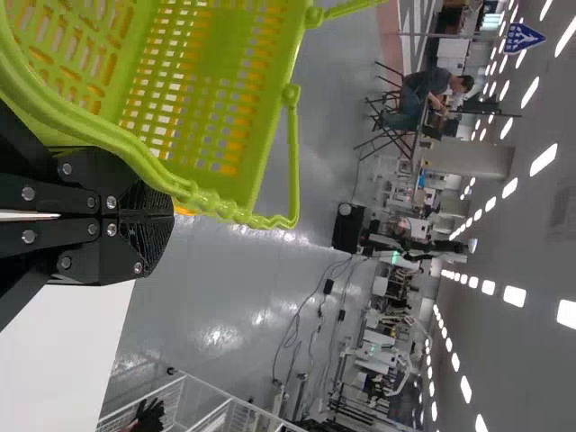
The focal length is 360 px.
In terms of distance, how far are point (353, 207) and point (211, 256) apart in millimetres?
2617

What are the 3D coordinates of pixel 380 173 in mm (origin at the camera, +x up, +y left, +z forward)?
(733, -1583, 6374)

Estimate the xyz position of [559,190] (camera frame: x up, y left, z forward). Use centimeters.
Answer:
(33.2, -375.2, 493.0)

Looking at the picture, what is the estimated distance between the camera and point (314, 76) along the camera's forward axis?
284.8cm

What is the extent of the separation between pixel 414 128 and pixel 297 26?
447.6 cm

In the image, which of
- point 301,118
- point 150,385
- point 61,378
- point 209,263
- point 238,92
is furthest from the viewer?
point 301,118

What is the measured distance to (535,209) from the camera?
5636 millimetres

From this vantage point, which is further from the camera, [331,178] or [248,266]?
[331,178]

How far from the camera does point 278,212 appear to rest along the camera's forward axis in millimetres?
2716

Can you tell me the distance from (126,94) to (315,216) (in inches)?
128.15

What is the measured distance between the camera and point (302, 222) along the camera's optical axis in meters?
3.293

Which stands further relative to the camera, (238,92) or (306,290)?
(306,290)

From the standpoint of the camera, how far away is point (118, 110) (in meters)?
0.378

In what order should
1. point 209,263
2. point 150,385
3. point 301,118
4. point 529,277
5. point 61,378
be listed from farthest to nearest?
point 529,277 → point 301,118 → point 209,263 → point 150,385 → point 61,378

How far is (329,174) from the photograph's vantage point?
373.9cm

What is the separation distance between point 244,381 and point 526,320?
14.203ft

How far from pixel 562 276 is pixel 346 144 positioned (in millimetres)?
3057

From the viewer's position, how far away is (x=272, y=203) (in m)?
2.590

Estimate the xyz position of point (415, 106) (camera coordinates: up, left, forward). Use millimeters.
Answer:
(1320, -1512, 4333)

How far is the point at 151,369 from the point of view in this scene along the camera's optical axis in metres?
1.699

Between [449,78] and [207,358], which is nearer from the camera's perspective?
[207,358]

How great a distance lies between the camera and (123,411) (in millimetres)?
1474

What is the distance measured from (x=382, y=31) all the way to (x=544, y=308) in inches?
163.59
